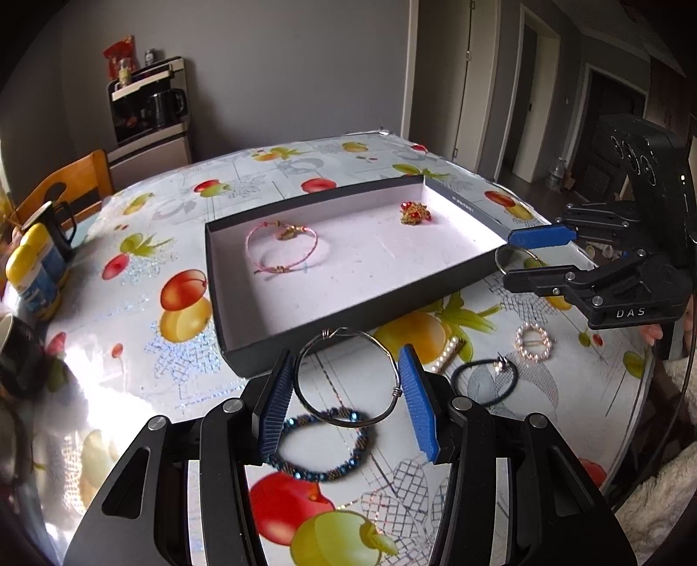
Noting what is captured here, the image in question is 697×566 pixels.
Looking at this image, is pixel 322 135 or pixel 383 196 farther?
pixel 322 135

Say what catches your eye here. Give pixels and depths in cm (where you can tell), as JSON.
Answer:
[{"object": "gold-and-red brooch", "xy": [416, 213], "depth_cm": 31.7}, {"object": "blue beaded bracelet", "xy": [320, 476]}, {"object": "thin dark wire bangle", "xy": [323, 335]}, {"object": "pink cord bracelet", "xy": [281, 253]}, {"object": "black hair tie", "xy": [484, 383]}, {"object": "round table", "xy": [144, 279], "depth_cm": 25.0}]

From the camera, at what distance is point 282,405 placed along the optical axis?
0.294 ft

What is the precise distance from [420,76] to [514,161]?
1.827 meters

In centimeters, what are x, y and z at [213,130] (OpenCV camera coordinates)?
(-69.2, -80.4, 107.4)

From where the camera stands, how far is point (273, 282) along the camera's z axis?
24.5cm

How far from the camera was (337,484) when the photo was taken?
0.130m

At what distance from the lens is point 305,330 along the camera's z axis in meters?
0.172

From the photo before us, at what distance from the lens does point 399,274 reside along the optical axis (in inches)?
10.04

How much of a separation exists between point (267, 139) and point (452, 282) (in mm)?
1399

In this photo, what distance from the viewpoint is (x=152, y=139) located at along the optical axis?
710 millimetres

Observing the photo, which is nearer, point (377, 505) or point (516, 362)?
point (377, 505)

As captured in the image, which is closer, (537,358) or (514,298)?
(537,358)

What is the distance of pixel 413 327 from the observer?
216 millimetres

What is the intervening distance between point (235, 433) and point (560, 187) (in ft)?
13.041

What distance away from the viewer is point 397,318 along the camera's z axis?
0.728 feet

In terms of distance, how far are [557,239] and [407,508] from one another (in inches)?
8.65

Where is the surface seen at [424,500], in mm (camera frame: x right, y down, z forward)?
(46, 130, 121)
